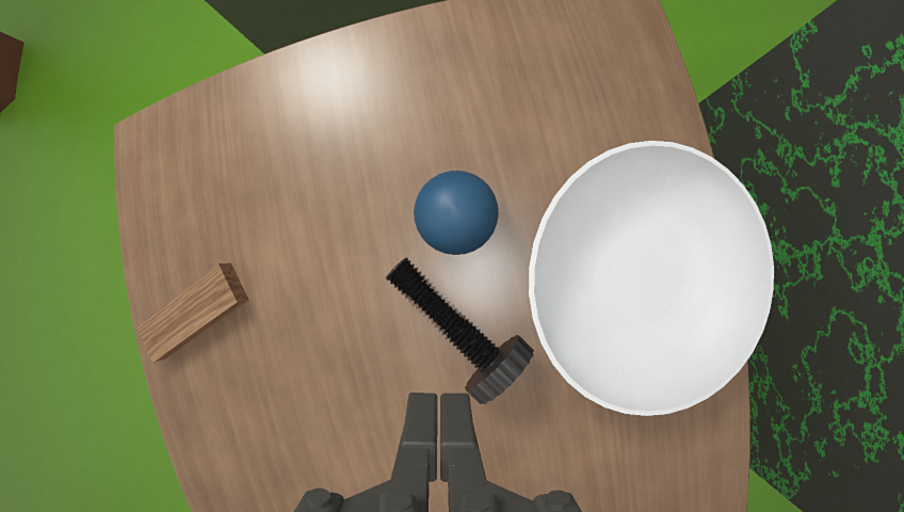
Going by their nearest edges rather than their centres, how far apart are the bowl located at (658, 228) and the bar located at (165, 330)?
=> 20.2cm.
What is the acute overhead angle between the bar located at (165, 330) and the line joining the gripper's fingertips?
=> 31°.
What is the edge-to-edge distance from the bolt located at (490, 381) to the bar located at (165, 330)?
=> 11.5cm.
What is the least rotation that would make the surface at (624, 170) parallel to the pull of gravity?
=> 38°.
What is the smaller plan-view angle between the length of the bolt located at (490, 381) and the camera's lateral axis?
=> 45°.
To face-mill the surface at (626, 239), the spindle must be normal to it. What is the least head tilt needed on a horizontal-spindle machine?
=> 90°.
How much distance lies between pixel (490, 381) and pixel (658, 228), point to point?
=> 15.4cm.
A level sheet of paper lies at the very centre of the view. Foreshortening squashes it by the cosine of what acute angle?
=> 4°.
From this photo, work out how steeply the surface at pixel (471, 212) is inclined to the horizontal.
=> 24°.
